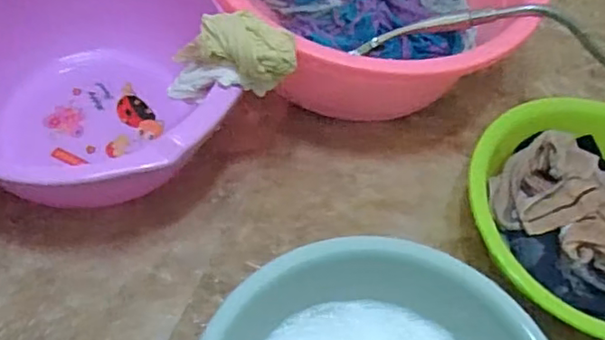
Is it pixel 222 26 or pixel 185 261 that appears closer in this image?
pixel 222 26

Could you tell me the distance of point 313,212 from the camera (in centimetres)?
81.7

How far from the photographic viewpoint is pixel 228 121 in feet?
2.883

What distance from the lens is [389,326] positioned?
27.06 inches

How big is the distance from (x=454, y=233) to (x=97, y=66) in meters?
0.541

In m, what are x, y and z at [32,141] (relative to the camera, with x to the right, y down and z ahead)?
(-0.353, -0.037, 0.781)

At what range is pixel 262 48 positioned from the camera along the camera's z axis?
667mm

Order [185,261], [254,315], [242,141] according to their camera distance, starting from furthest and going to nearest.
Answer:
1. [242,141]
2. [185,261]
3. [254,315]

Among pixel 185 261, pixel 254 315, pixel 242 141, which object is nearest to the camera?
pixel 254 315

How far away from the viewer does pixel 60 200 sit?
2.240 feet

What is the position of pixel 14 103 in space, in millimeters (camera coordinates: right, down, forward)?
(-369, -85, 765)

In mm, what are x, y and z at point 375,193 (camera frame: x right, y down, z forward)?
(99, 32, 842)

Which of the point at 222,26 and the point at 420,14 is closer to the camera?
the point at 222,26

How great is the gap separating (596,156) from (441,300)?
1.092 ft

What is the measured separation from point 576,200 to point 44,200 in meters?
0.640

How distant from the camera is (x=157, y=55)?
89.8 centimetres

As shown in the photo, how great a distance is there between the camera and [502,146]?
2.582ft

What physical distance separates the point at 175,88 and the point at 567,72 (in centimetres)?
64.1

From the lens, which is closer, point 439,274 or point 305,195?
point 439,274

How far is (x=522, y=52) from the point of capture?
999 millimetres

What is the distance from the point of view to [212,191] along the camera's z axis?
0.817 metres

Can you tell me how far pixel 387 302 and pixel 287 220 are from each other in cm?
18.4

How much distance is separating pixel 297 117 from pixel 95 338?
405mm
